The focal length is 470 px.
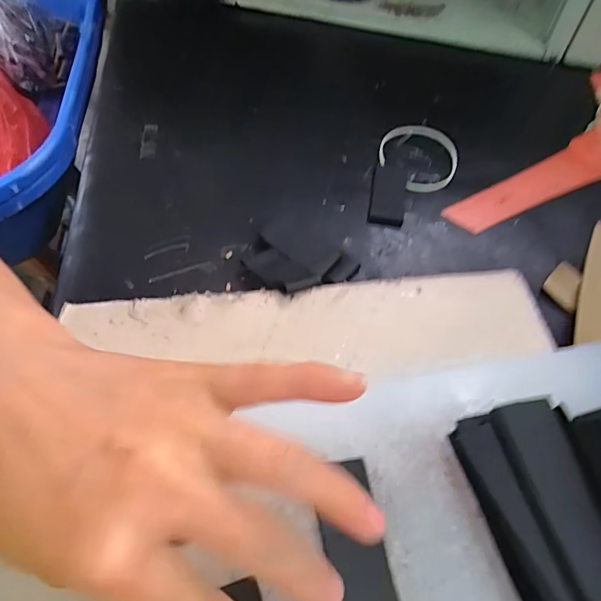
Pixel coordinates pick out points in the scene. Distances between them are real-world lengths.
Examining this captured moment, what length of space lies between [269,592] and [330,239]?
0.232 metres

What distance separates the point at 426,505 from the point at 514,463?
4.4cm

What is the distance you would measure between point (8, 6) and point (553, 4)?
0.682m

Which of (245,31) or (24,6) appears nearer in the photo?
(245,31)

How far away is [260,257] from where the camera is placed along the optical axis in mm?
334

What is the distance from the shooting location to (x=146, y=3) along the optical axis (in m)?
0.565

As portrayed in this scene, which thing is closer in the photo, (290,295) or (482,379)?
(482,379)

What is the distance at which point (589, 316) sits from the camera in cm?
31.5

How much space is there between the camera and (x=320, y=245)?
343 mm

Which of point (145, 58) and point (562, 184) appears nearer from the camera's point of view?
point (562, 184)

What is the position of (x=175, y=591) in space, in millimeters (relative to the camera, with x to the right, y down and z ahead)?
(-39, 91, 147)

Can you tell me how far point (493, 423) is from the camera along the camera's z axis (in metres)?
0.218

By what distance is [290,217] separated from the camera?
367mm

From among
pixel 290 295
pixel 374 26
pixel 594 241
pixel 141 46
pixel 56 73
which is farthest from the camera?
pixel 56 73

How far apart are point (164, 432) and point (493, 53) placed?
584 mm

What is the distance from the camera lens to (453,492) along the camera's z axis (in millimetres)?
217

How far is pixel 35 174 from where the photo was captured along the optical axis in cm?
42.5

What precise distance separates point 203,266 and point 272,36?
38.3 cm

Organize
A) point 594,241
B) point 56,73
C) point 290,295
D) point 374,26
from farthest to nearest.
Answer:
point 56,73
point 374,26
point 594,241
point 290,295

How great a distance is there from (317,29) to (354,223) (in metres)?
0.318

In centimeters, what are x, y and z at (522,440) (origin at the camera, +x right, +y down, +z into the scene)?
(10.2, 6.4, 21.4)

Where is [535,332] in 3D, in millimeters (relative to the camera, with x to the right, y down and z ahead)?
(147, 20, 292)

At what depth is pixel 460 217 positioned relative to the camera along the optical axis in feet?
1.223
